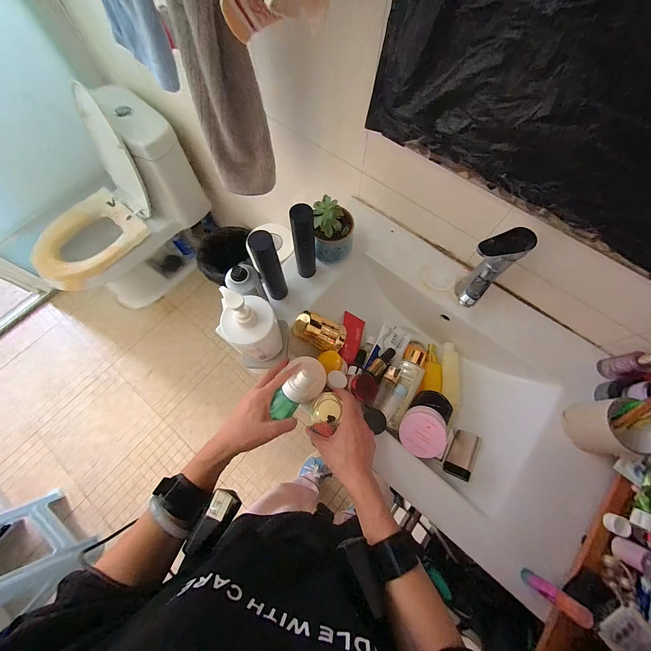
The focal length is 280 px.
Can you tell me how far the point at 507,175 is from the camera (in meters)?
0.415

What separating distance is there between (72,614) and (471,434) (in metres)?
0.598

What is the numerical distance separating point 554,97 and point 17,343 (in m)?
1.893

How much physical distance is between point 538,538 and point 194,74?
0.938 meters

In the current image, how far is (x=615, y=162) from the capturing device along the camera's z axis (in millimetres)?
324

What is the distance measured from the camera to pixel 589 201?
37.0cm

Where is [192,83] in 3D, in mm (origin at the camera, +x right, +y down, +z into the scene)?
(-227, -413, 471)

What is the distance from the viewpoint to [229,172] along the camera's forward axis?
0.608 m

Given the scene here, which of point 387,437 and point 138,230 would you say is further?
point 138,230

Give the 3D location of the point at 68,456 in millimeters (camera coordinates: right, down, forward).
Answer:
(-1023, 520, 1097)

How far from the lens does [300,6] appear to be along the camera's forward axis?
35.3 cm

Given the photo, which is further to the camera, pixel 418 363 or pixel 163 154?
pixel 163 154

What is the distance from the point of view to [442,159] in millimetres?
463

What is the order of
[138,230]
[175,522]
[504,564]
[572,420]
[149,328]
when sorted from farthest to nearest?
[149,328]
[138,230]
[572,420]
[504,564]
[175,522]

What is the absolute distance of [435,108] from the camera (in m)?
0.411

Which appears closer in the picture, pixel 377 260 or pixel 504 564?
pixel 504 564

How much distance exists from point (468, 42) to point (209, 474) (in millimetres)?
625

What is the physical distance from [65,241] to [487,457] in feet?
5.303

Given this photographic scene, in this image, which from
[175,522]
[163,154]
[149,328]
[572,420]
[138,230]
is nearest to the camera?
[175,522]

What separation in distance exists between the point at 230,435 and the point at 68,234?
131.2 cm

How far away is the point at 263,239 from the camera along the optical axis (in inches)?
17.66

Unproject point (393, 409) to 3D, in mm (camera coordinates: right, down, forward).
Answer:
(128, 159, 522)

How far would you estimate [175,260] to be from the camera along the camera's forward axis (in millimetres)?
1423
